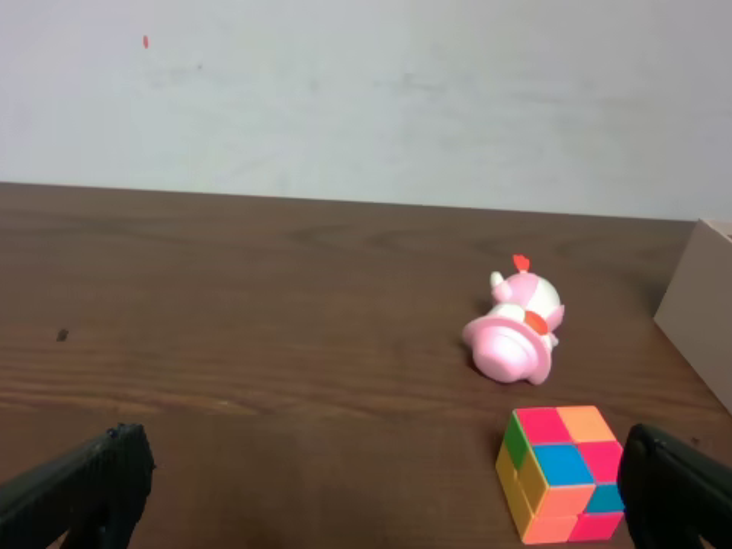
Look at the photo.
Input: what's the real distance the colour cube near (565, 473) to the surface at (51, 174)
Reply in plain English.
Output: Roughly 62.4 cm in a straight line.
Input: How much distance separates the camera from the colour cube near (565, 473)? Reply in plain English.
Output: Estimated at 23.5 cm.
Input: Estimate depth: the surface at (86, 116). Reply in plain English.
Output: It's about 55.7 cm away.
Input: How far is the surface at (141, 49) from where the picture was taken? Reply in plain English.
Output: The camera is 52.3 cm from the surface at (141, 49).
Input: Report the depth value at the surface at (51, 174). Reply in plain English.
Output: The camera is 58.9 cm from the surface at (51, 174).
